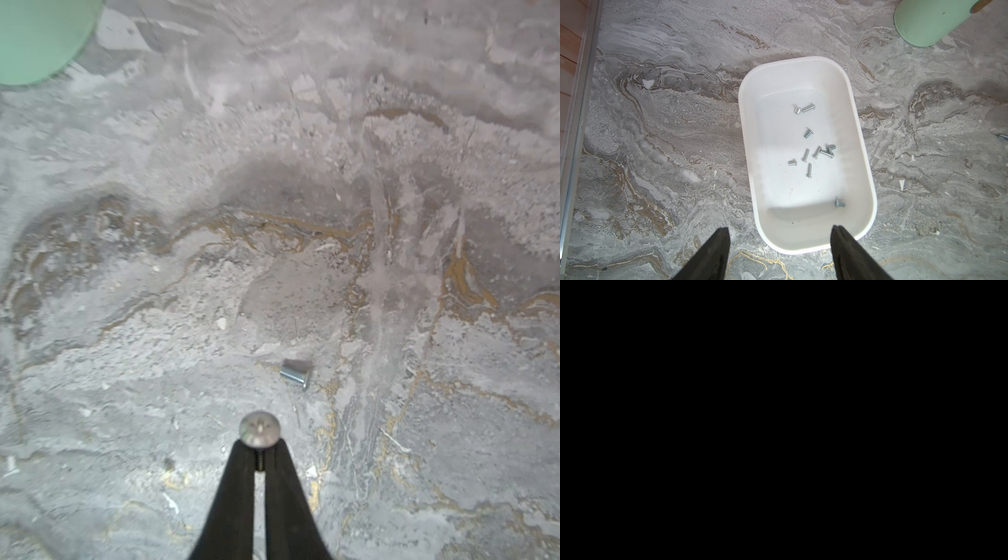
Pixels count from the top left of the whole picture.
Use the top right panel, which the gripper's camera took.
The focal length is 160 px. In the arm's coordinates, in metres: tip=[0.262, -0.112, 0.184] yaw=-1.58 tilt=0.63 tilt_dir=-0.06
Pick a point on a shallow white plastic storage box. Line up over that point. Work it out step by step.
Shallow white plastic storage box: pixel (748, 135)
Going straight down, the gripper lands at: (775, 191)
Offset right in the picture ≈ -0.039 m
Offset up in the picture ≈ 0.078 m
Picture right, in the arm's axes = (cos(yaw), sin(yaw)) = (cos(-1.58), sin(-1.58)) = (-0.009, -1.000)
Picture up, in the arm's axes = (-sin(yaw), cos(yaw)) = (1.000, -0.009)
Move = offset right · picture right + offset up · picture up = -0.039 · (-0.009, -1.000) + 0.078 · (1.000, -0.009) = (0.078, 0.038) m
Goal = tip + move = (0.262, -0.112) + (0.078, 0.038) = (0.340, -0.074) m
Length of the move = √(0.078² + 0.038²) = 0.087 m
Lined up before the move (within 0.02 m)? 0.087 ≥ 0.02, so no
